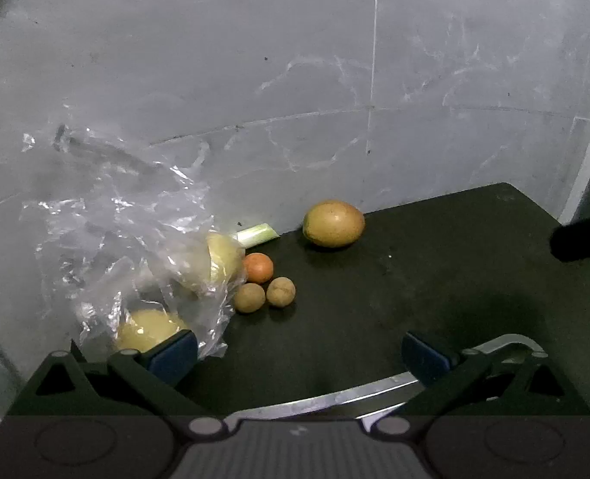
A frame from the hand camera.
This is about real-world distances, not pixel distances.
**Question:** What is the distance between the spot at pixel <212, 92> and the spot at pixel <509, 48>, measured point to point? Answer in a sentence.
**Answer:** The estimated distance from the spot at pixel <509, 48> to the spot at pixel <212, 92> is 43.4 centimeters.

**Question:** For my depth test, please say which of the spot at pixel <455, 288> and the spot at pixel <75, 119> is the farther object. Answer in a sentence.
**Answer:** In terms of distance to the camera, between the spot at pixel <455, 288> and the spot at pixel <75, 119> the larger belongs to the spot at pixel <455, 288>.

**Question:** Quick one: depth of the spot at pixel <212, 92>? Answer in a sentence.
**Answer:** From where the picture was taken, the spot at pixel <212, 92> is about 26.4 centimeters away.

**Question:** How far into the scene is the spot at pixel <509, 48>, counting from the camera? Answer in a sentence.
**Answer:** The spot at pixel <509, 48> appears at a camera distance of 33.7 centimeters.

**Question:** Estimate the camera's range to the spot at pixel <290, 368>. Answer in a sentence.
**Answer:** From where the picture was taken, the spot at pixel <290, 368> is about 24.9 centimeters away.

**Question:** What's the distance to the spot at pixel <427, 148> from the camera position? Answer in a sentence.
**Answer:** The image puts the spot at pixel <427, 148> at a depth of 38.8 centimeters.

**Question:** From where this photo was taken, how far away is the spot at pixel <498, 125>? Answer in a sentence.
**Answer:** By my estimate, the spot at pixel <498, 125> is 41.3 centimeters from the camera.

**Question:** Compute the norm of the vector from the spot at pixel <75, 119> to the spot at pixel <455, 288>. Answer in a sentence.
**Answer:** Measured in 3D, the distance from the spot at pixel <75, 119> to the spot at pixel <455, 288> is 41.1 centimeters.

